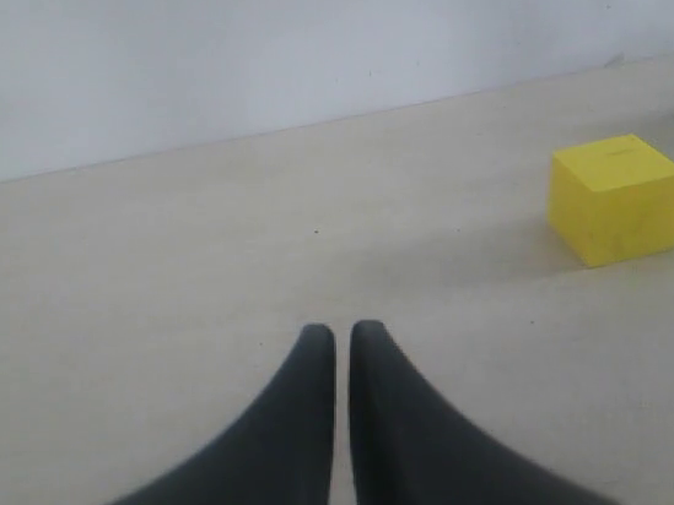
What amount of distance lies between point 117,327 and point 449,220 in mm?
252

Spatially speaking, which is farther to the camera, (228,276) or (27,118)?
(27,118)

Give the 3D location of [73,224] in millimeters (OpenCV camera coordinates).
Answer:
(-234, -25, 541)

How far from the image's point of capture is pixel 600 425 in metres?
0.298

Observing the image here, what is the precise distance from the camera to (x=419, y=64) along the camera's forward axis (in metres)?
0.640

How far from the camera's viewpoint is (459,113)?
24.38 inches

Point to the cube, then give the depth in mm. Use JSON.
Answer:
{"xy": [615, 197], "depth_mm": 364}

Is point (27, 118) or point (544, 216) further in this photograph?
point (27, 118)

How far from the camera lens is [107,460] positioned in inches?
12.84

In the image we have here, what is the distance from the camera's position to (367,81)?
646 mm

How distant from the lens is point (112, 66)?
0.612 m

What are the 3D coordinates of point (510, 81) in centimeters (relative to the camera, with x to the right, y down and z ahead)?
(19.1, -18.9, 66.2)

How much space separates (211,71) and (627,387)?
0.491 meters

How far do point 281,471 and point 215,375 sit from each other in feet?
1.016

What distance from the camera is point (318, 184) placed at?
0.539 metres

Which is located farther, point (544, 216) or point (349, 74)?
point (349, 74)

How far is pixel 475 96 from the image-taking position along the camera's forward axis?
653mm

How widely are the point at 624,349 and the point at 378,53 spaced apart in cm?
41.1
